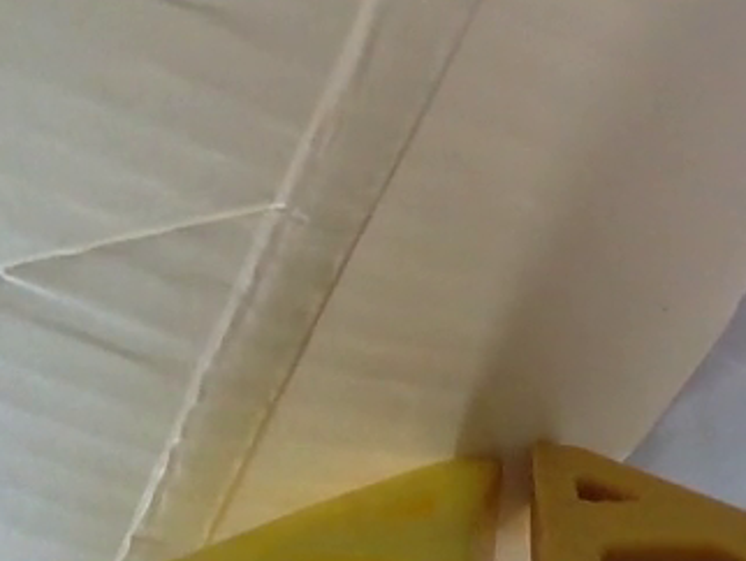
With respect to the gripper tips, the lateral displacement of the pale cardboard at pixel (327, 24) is 13mm left.
